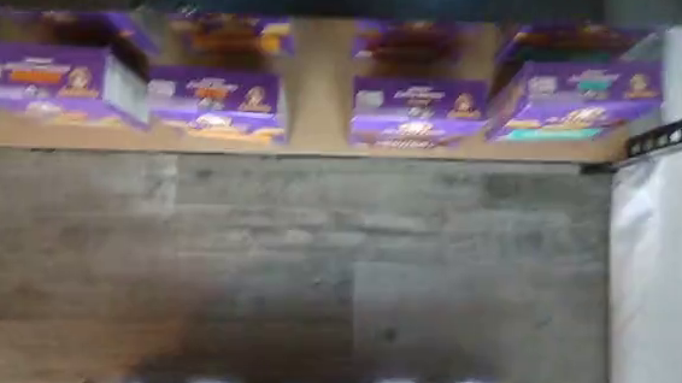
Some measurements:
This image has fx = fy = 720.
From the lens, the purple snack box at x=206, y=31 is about 0.871 metres away.
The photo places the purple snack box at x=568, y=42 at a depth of 0.844 metres.
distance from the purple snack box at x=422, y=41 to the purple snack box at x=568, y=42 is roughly 0.167 metres
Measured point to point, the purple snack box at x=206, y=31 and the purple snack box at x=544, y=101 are 0.399 metres apart.
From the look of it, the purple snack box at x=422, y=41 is 0.869 metres from the camera.
